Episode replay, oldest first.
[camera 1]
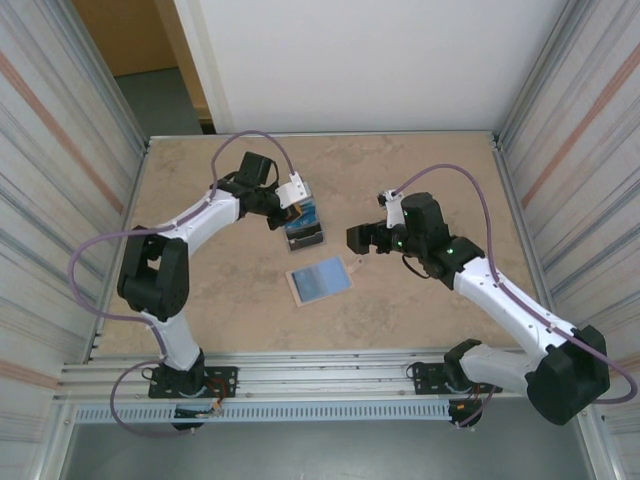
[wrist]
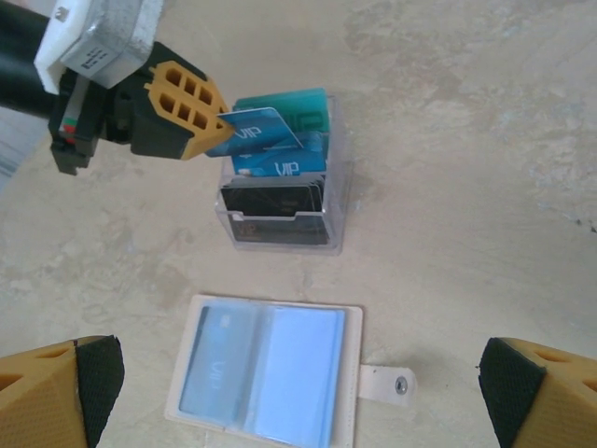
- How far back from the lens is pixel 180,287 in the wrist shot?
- around 36.2 cm
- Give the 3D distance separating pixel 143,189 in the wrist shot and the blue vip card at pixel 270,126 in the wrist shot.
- around 24.5 cm
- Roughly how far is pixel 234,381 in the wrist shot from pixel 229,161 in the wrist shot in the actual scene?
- around 19.1 cm
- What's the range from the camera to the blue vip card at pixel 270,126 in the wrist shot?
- around 27.1 cm
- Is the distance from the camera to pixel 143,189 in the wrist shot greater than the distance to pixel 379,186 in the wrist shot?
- yes
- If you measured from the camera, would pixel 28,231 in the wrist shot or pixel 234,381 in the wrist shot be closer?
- pixel 234,381 in the wrist shot
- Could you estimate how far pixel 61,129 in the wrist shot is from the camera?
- around 19.0 cm
